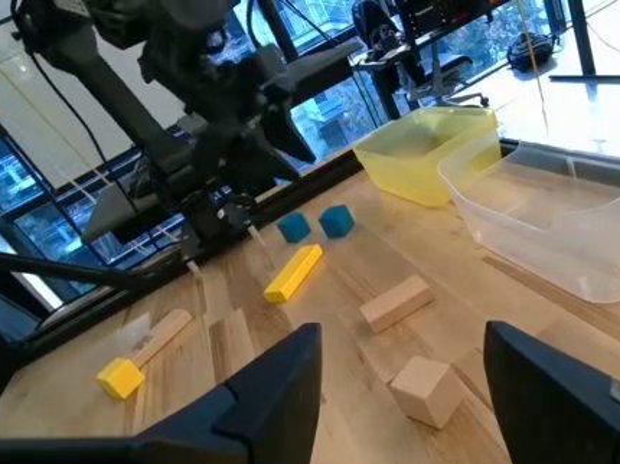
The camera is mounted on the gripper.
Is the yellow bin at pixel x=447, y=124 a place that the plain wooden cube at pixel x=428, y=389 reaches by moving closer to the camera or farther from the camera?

farther

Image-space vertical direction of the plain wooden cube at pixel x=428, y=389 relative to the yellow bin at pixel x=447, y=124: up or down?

down

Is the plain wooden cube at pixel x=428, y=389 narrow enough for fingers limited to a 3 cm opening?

nope

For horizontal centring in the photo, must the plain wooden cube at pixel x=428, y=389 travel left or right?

left

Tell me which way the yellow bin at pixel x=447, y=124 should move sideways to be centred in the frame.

left

